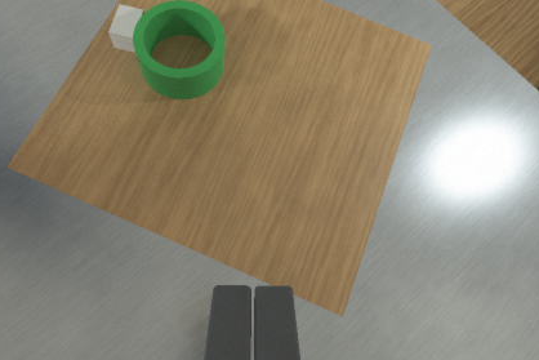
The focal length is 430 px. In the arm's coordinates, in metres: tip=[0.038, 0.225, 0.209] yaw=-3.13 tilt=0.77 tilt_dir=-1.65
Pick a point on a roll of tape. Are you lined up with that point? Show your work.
Roll of tape: pixel (176, 25)
Spot straight below the gripper: (225, 312)
Offset right in the picture ≈ -0.066 m
Offset up in the picture ≈ 0.314 m
Picture right, in the arm's axes = (cos(yaw), sin(yaw)) = (cos(-3.13), sin(-3.13)) = (-1.000, -0.012)
Picture up, in the arm's axes = (-sin(yaw), cos(yaw)) = (0.012, -1.000)
Move = offset right · picture right + offset up · picture up = -0.066 · (-1.000, -0.012) + 0.314 · (0.012, -1.000) = (0.070, -0.313) m
New position = tip + move = (0.038, 0.225) + (0.070, -0.313) = (0.108, -0.088) m
Length of the move = √(0.070² + (-0.313)²) = 0.321 m
Lined up (within 0.02 m)? 0.321 ≥ 0.02, so no
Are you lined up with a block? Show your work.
Block: pixel (124, 27)
Spot straight below the gripper: (225, 312)
Offset right in the picture ≈ -0.121 m
Offset up in the picture ≈ 0.298 m
Picture right, in the arm's axes = (cos(yaw), sin(yaw)) = (cos(-3.13), sin(-3.13)) = (-1.000, -0.012)
Picture up, in the arm's axes = (-sin(yaw), cos(yaw)) = (0.012, -1.000)
Move = offset right · picture right + offset up · picture up = -0.121 · (-1.000, -0.012) + 0.298 · (0.012, -1.000) = (0.125, -0.297) m
New position = tip + move = (0.038, 0.225) + (0.125, -0.297) = (0.163, -0.072) m
Length of the move = √(0.125² + (-0.297)²) = 0.322 m
Lined up (within 0.02 m)? 0.322 ≥ 0.02, so no
